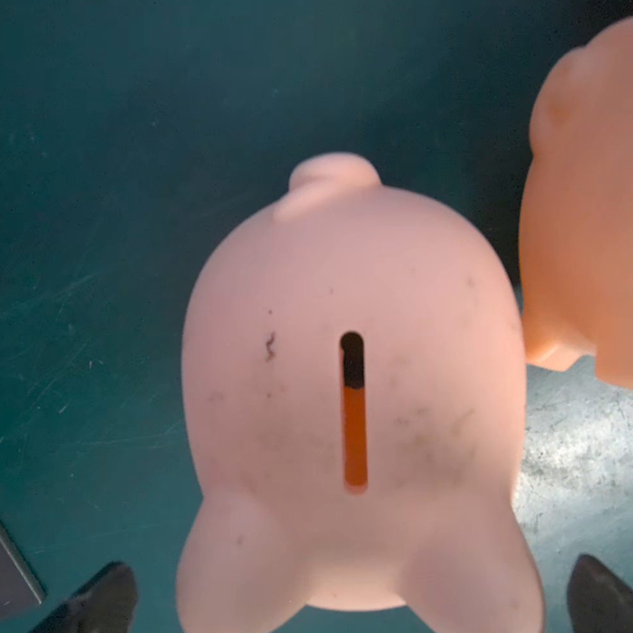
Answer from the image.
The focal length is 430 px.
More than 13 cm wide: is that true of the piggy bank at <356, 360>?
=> no
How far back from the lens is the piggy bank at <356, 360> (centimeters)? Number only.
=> 10.2
